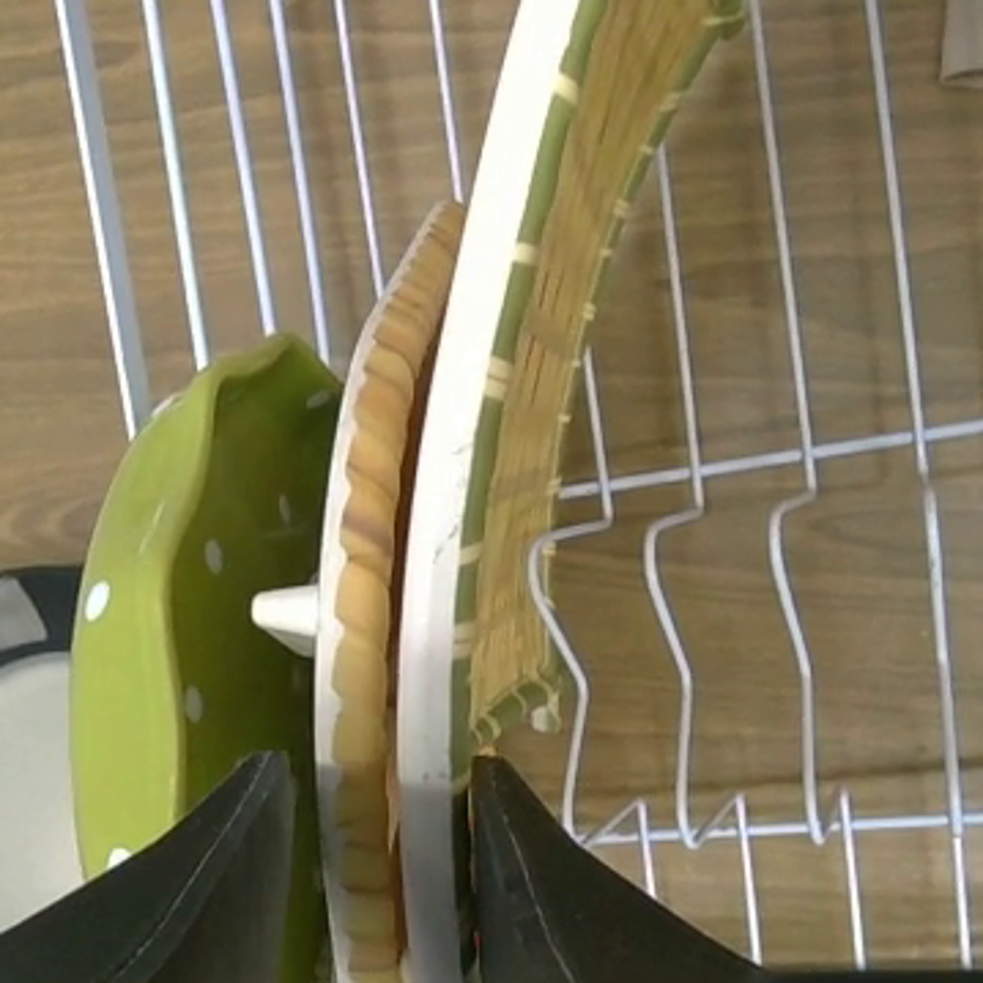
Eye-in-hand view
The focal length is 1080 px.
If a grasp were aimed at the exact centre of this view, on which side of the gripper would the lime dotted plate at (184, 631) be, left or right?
Left.
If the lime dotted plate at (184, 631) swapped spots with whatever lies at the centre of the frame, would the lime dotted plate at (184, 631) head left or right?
Right.
